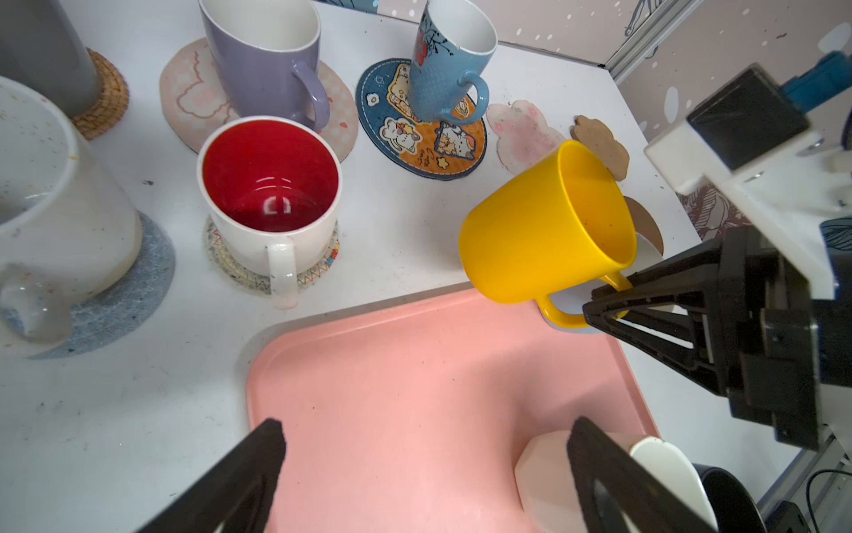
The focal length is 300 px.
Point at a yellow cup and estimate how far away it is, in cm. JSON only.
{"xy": [548, 236], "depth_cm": 17.5}
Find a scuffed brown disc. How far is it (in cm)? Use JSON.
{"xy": [590, 132], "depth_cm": 52.2}
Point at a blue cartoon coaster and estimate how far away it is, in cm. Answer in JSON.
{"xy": [439, 150], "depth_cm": 37.5}
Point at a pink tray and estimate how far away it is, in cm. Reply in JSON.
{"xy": [412, 395], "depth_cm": 25.7}
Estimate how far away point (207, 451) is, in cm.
19.8
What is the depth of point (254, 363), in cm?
21.2
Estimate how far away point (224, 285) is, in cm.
23.5
